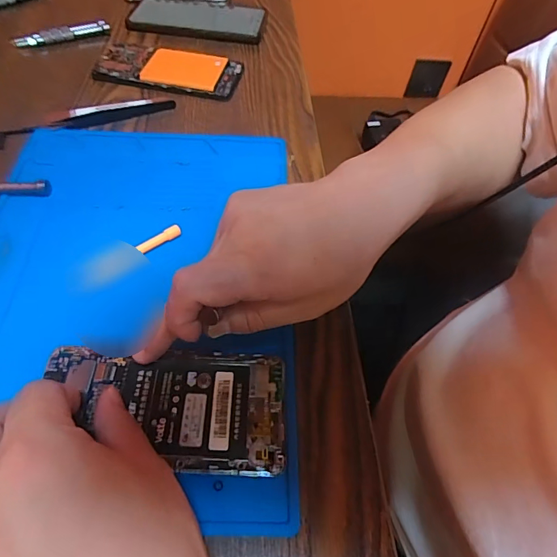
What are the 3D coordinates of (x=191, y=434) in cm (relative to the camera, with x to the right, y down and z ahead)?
(-4.8, 8.6, 22.4)

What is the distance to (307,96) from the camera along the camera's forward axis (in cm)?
44.8

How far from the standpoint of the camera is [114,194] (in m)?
0.340

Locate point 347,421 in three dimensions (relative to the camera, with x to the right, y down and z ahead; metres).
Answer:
(0.041, 0.085, 0.248)

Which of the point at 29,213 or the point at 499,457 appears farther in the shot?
the point at 29,213

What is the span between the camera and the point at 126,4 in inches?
22.07

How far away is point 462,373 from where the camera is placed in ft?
1.049

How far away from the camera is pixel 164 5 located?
0.549m

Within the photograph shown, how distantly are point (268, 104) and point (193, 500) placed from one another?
375 millimetres

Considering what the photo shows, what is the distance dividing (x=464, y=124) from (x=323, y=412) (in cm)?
23.1

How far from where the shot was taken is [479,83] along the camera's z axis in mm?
359

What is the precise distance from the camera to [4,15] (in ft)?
1.715

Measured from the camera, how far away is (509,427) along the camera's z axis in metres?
0.279

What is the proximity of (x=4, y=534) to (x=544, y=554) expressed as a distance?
0.270 m

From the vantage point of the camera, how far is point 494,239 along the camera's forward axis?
62.8cm

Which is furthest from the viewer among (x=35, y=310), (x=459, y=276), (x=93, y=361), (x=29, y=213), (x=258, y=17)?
(x=459, y=276)

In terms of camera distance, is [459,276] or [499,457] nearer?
[499,457]

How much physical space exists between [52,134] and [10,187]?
0.080 metres

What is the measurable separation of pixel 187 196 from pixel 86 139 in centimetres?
11.9

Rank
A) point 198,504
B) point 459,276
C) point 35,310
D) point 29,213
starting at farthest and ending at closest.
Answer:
point 459,276 → point 29,213 → point 35,310 → point 198,504

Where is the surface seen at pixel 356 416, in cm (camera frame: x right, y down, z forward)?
(4.6, 8.3, 25.0)

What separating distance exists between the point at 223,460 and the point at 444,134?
0.837ft
